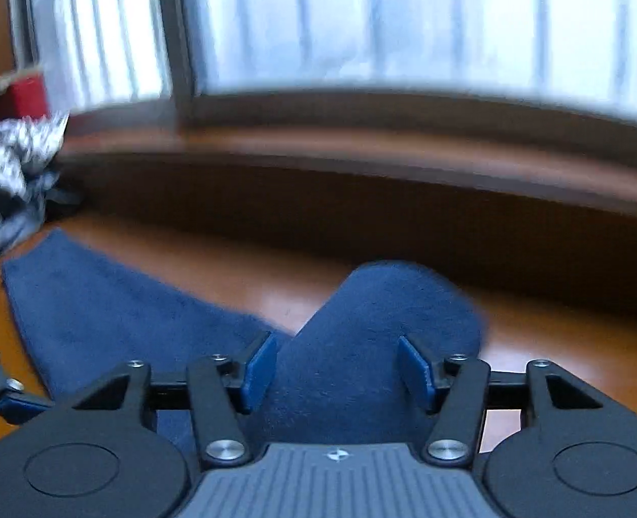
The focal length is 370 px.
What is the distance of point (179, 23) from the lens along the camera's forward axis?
1.360ft

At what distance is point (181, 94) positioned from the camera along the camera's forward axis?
47.3 cm

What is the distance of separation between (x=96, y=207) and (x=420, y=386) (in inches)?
22.53

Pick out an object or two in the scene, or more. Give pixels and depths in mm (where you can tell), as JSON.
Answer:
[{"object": "roll", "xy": [369, 357]}, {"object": "flat garment", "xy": [90, 312], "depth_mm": 268}]

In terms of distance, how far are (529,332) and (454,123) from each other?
0.217m

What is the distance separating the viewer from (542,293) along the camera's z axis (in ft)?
0.827

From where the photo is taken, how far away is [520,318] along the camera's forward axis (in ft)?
0.759

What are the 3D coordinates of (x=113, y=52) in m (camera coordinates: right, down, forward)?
(-0.456, -0.452, 0.659)

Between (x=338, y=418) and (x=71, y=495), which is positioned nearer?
(x=71, y=495)

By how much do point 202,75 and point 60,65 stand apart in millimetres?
654

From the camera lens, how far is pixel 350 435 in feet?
0.403

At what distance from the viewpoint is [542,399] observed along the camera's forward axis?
0.068m

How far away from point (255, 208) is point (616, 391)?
13.59 inches

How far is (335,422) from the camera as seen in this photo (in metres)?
0.124

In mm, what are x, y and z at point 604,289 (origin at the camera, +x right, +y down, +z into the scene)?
(224, 24, 237)

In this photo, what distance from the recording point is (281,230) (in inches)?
14.66

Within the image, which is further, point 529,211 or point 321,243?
point 321,243

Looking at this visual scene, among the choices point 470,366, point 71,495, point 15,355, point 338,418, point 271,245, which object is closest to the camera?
point 71,495
